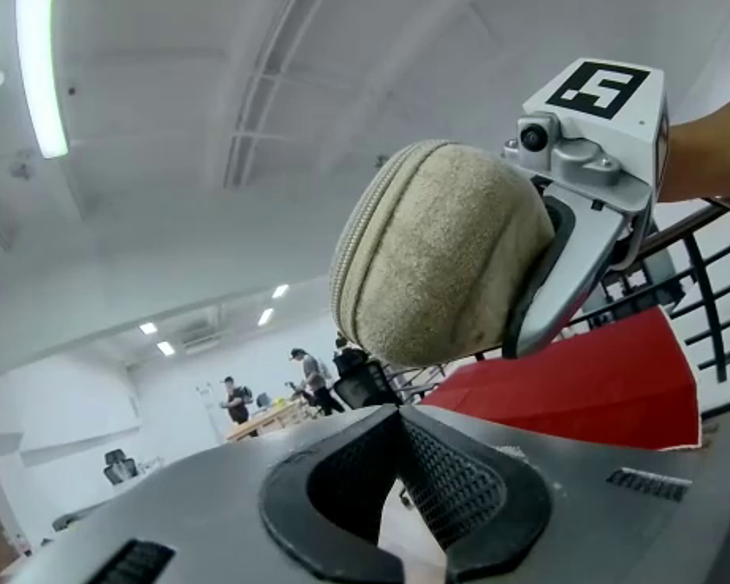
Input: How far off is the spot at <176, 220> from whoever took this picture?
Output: 2531 mm
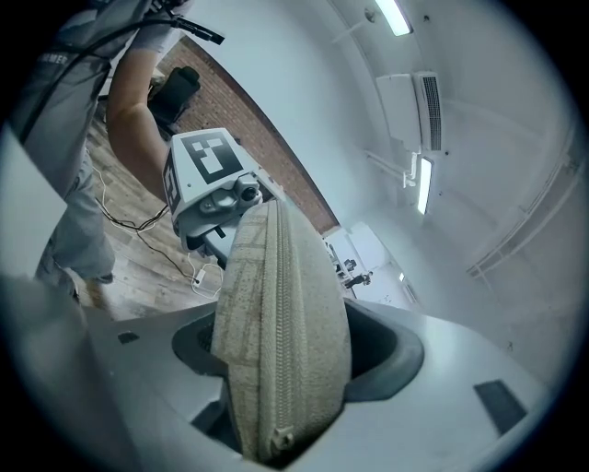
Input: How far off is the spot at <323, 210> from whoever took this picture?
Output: 4440 mm
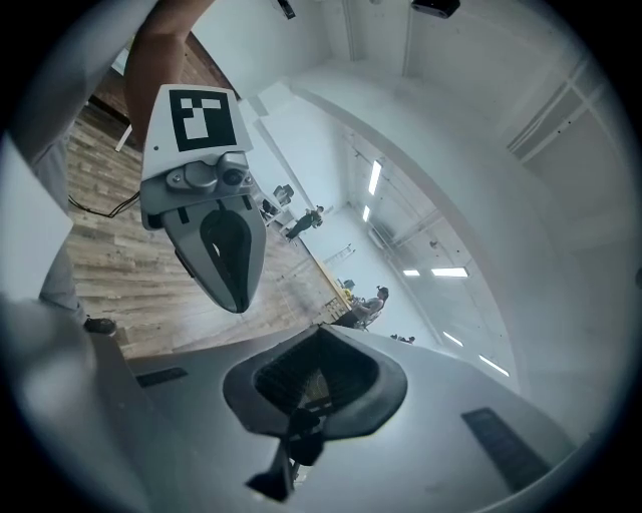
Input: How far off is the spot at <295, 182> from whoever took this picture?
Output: 4597 mm
